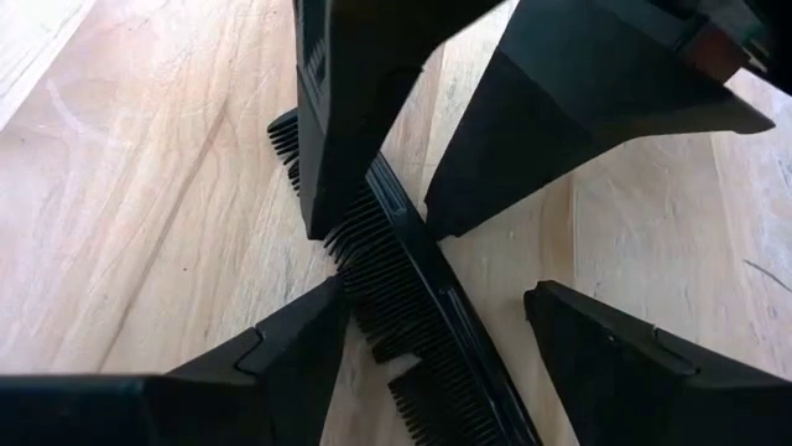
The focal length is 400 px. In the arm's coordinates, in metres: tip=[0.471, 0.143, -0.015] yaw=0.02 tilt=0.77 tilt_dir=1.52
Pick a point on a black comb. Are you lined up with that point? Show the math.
Black comb: at (454, 394)
Spot straight below the gripper: (435, 293)
Gap right in the picture ~ 0.004 m
Gap up in the picture ~ -0.025 m
Picture right, in the arm's axes = (cos(yaw), sin(yaw)) = (cos(0.02), sin(0.02)) = (1.000, 0.020)
Picture up, in the arm's axes = (-sin(yaw), cos(yaw)) = (-0.020, 1.000)
Move = gap right * picture right + gap up * picture up = 0.004 * (1.000, 0.020) + (-0.025) * (-0.020, 1.000) = (0.005, -0.025) m
Goal = tip + move = (0.471, 0.143) + (0.005, -0.025) = (0.476, 0.118) m
Length of the move = sqrt(0.005**2 + (-0.025)**2) = 0.025 m
Lined up (within 0.02 m)? 0.025 >= 0.02, so no
